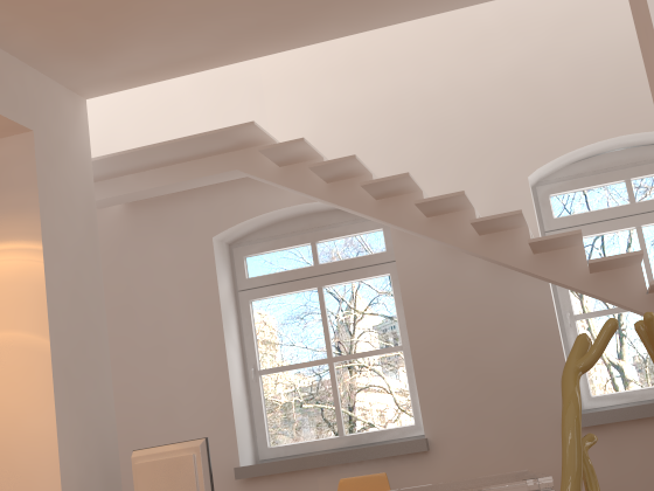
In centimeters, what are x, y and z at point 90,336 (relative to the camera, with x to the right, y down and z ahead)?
(-138, 52, 607)

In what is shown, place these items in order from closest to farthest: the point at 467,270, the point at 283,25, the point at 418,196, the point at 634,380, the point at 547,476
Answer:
the point at 547,476 < the point at 283,25 < the point at 418,196 < the point at 467,270 < the point at 634,380

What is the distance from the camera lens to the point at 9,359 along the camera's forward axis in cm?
566

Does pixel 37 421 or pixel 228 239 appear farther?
pixel 228 239

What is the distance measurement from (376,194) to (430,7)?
47.2 inches

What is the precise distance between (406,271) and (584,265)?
1.37 m

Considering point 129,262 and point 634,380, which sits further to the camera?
point 634,380

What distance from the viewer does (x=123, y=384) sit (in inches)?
297

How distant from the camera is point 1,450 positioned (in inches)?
220

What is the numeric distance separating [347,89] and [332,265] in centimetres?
129

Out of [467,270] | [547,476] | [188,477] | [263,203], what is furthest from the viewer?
[263,203]

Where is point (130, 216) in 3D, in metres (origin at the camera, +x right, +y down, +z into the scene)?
(-1.47, -0.22, 7.73)

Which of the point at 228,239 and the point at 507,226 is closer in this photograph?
the point at 507,226

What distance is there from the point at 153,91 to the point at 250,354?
2.12 metres

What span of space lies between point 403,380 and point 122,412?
2.68 m

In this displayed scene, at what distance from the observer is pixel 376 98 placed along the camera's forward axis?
290 inches

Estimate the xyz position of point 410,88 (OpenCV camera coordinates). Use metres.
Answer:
(0.59, -1.12, 7.32)

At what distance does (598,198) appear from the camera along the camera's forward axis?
894 centimetres

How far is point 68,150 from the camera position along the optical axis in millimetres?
6220

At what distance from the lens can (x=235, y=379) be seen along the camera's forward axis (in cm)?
745

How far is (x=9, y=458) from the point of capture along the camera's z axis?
5568 mm

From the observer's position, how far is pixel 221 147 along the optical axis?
675 cm

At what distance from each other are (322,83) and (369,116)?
0.44 m
